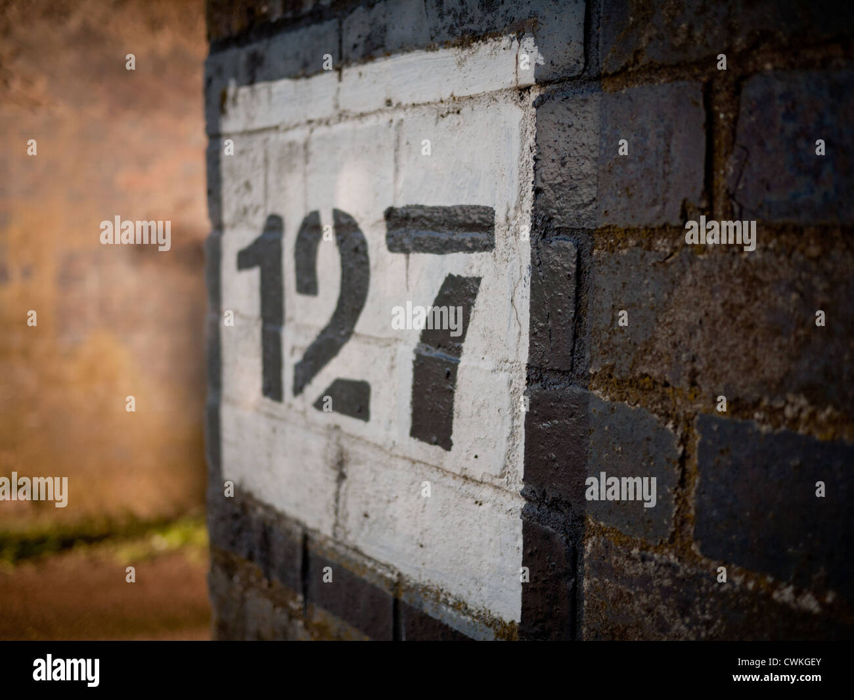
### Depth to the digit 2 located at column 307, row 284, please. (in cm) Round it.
59 centimetres, roughly.

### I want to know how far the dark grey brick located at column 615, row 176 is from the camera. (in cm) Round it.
The depth is 43 centimetres.

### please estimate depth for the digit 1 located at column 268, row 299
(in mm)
The depth is 628 millimetres.

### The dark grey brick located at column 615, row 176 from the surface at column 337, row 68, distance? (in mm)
About 223 millimetres.

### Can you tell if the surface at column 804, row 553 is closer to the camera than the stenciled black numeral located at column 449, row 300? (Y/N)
Y

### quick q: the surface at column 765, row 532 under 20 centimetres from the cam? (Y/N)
N

